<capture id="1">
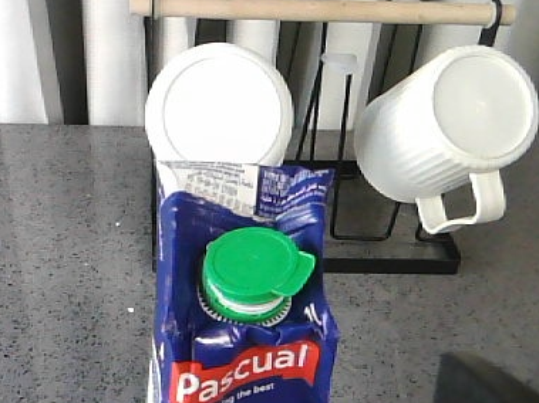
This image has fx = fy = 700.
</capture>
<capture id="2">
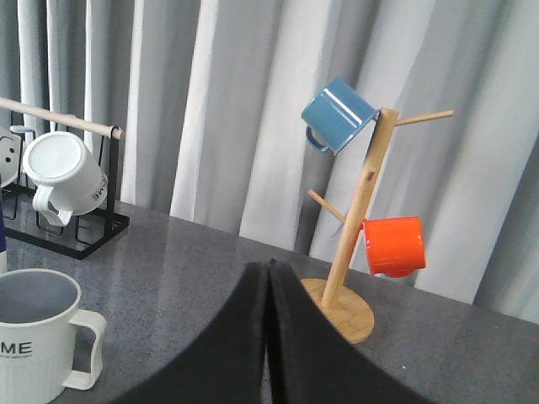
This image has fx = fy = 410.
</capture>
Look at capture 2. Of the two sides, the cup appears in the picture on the left.
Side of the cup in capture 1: right.
